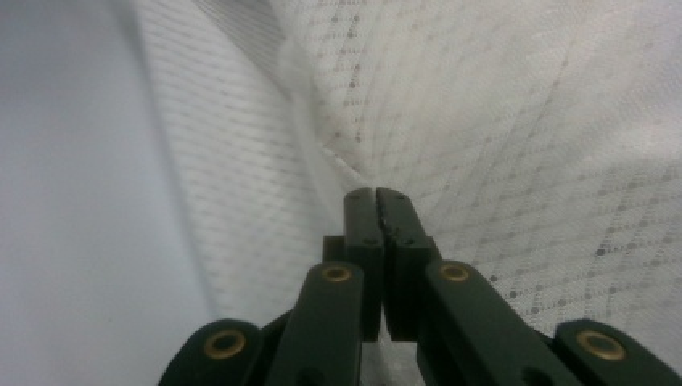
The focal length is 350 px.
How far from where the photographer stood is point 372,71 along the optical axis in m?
0.163

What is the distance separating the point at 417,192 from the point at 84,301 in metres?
0.156

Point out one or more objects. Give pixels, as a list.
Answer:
- mesh bag (521, 121)

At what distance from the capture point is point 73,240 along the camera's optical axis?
0.527 feet

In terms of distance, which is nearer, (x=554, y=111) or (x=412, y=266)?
(x=412, y=266)

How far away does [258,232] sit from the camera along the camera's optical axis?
5.62 inches

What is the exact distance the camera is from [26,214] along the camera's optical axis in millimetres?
163

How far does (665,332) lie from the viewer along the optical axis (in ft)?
0.481

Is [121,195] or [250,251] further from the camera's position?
[121,195]

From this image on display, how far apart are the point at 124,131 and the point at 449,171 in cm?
16.7

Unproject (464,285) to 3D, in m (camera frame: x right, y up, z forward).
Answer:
(0.023, -0.017, 0.066)

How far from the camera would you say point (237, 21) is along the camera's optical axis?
0.532 ft

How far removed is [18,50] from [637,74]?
0.328 metres

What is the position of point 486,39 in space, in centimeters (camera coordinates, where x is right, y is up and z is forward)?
(7.2, 7.6, 17.2)

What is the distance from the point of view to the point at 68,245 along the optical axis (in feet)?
0.524

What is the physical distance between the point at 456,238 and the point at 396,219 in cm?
8.3

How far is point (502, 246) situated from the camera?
15.5 cm

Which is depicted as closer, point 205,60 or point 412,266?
point 412,266
